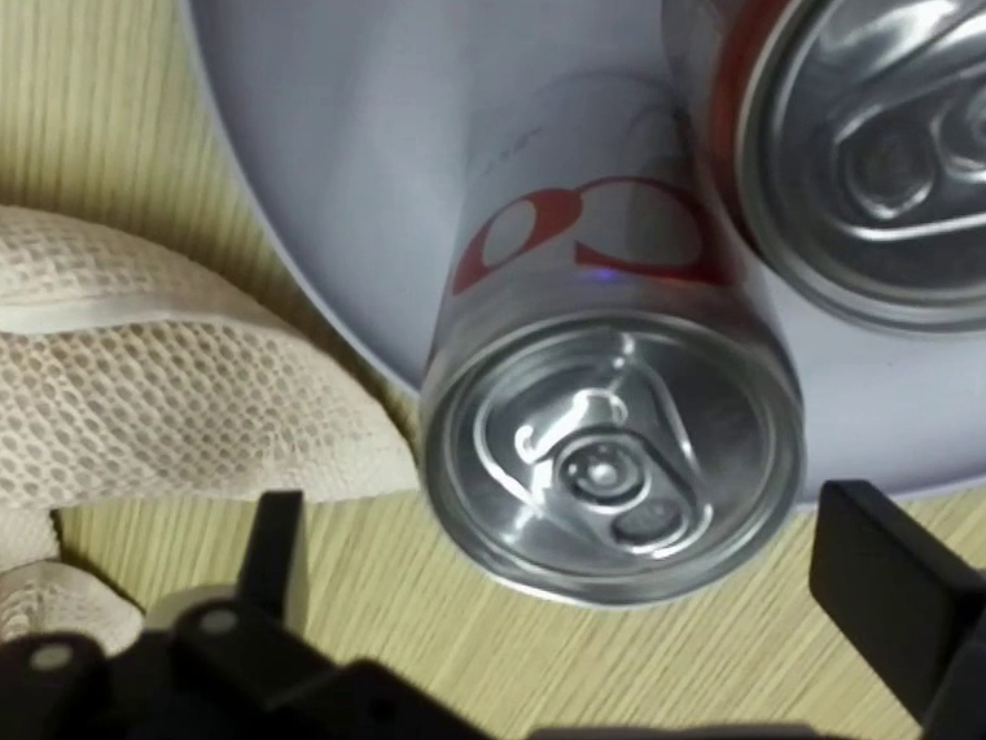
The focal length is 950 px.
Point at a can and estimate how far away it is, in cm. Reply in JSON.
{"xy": [613, 449], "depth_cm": 13.3}
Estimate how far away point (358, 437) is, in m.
0.266
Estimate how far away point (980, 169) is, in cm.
10.6
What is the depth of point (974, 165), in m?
0.106
